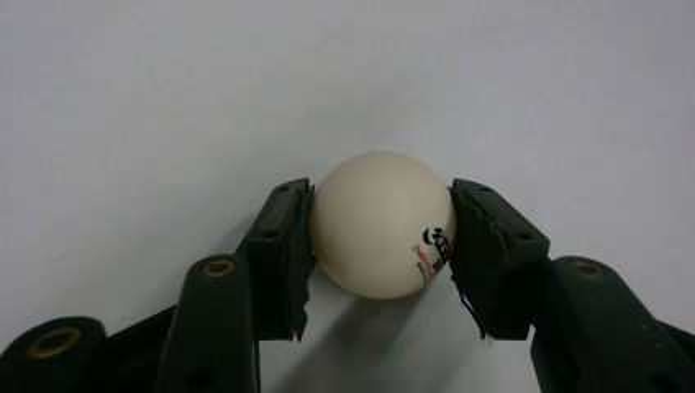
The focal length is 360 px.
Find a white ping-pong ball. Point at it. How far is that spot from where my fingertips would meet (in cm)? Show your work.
Where the fingertips would meet: pixel (377, 220), depth ~ 11.4 cm
White ping-pong ball: pixel (381, 225), depth ~ 7.1 cm
Ahead = object depth - fingertip depth = 7.1 - 11.4 = -4.3 cm
Right of the fingertips ~ -0.3 cm
Down from the fingertips ~ -0.2 cm
Distance = sqrt(ahead**2 + right**2 + down**2) = sqrt((-4.3)**2 + (-0.3)**2 + (-0.2)**2) = 4.3 cm
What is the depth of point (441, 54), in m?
0.152
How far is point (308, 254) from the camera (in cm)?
9.0
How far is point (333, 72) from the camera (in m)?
0.145
